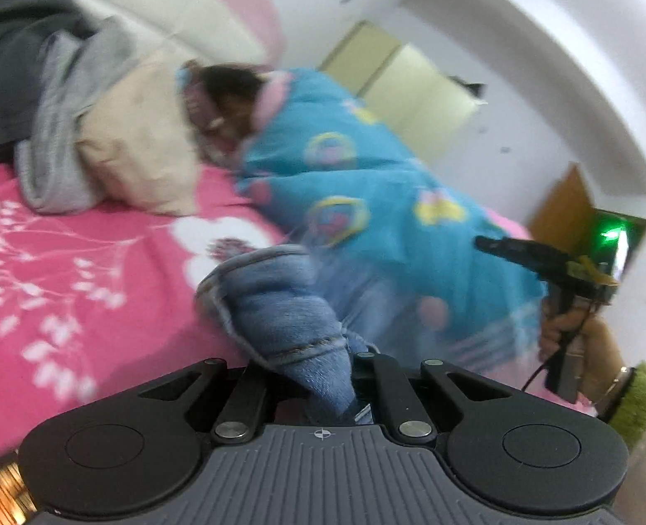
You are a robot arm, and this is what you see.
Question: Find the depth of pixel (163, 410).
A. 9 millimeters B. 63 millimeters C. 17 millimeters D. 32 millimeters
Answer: B. 63 millimeters

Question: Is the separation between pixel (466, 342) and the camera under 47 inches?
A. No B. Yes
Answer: B. Yes

